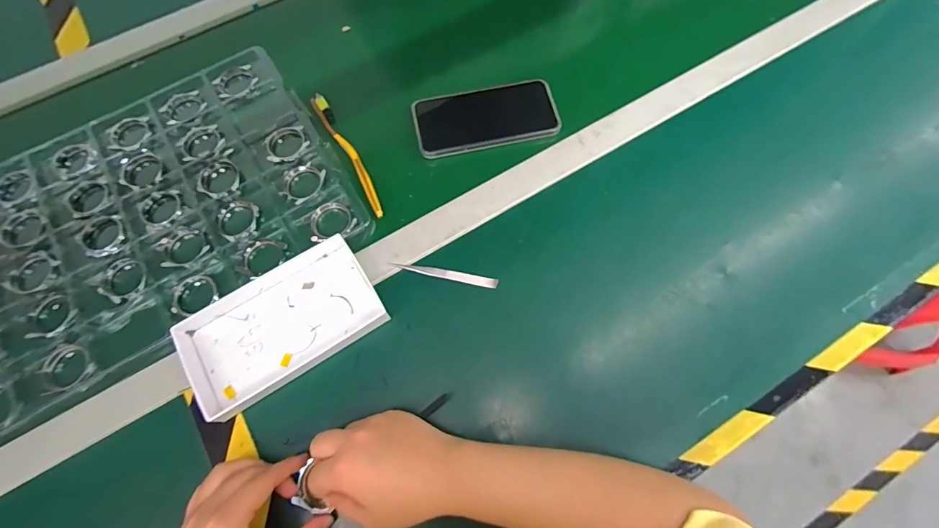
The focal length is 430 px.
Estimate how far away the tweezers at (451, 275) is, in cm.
43.0
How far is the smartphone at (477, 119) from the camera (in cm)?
50.1
